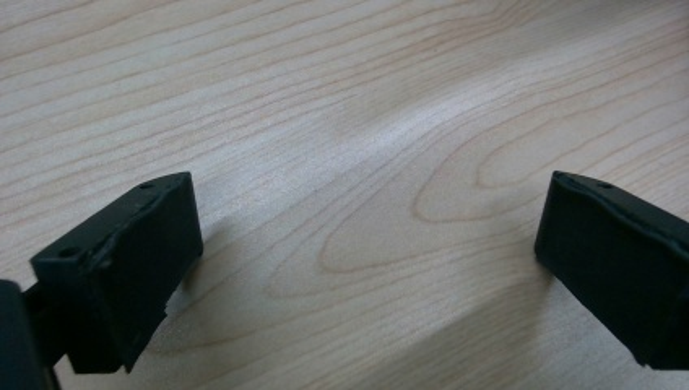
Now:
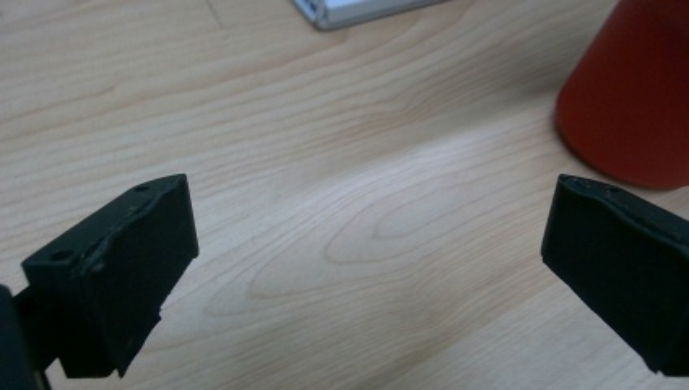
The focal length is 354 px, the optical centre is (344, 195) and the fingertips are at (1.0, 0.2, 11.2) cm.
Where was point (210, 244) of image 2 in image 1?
[259, 202]
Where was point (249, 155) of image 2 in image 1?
[296, 80]
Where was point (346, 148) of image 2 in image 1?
[424, 67]
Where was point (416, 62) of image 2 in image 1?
out of view
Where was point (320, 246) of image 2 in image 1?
[407, 199]
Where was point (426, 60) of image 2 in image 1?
out of view
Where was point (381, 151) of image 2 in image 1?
[470, 70]
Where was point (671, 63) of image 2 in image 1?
out of view
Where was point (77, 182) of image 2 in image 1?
[75, 124]
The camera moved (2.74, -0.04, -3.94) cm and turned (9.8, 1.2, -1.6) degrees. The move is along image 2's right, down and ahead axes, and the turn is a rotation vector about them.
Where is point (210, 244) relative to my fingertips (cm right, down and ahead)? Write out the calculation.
Match in image 1: (259, 202)
Lens distortion: small
Without the rotation = (259, 202) rotated by (-9.8, -1.2, 1.6) degrees = (248, 261)
Disparity in x = 248 - 210 = 38 px
Pixels from centre = 248 - 344 = -96 px
Depth = (focal length × move right - pixels from centre × move ahead) / disparity = (354 × 2.74 - (-96) × (-3.94)) / 38 = (969.96 - 378.24) / 38 = 591.72 / 38 = 15.6 cm
Right of the camera = (x - centre x) × depth / focal length = (210 - 344) × 15.6 / 354 = -5.9 cm
Down from the camera = (y - centre y) × depth / focal length = (244 - 195) × 15.6 / 354 = 2.2 cm
From the fingertips = (right, down, depth) - fingertips = (-5.9, 2.2, 15.6) - (1.0, 0.2, 11.2) = (-6.9, 2.0, 4.4) cm
Between the fingers? no
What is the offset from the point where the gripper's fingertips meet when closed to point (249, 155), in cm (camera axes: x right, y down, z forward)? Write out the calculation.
Match in image 1: (296, 80)
Lens distortion: small
Without the rotation = (296, 80) rotated by (-9.8, -1.2, 1.6) degrees = (293, 142)
Disparity in x = 293 - 249 = 44 px
Pixels from centre = 293 - 344 = -51 px
Depth = (focal length × move right - pixels from centre × move ahead) / disparity = (354 × 2.74 - (-51) × (-3.94)) / 44 = (969.96 - 200.94) / 44 = 769.02 / 44 = 17.5 cm
Right of the camera = (x - centre x) × depth / focal length = (249 - 344) × 17.5 / 354 = -4.7 cm
Down from the camera = (y - centre y) × depth / focal length = (155 - 195) × 17.5 / 354 = -2.0 cm
From the fingertips = (right, down, depth) - fingertips = (-4.7, -2.0, 17.5) - (1.0, 0.2, 11.2) = (-5.7, -2.2, 6.3) cm
Between the fingers? no
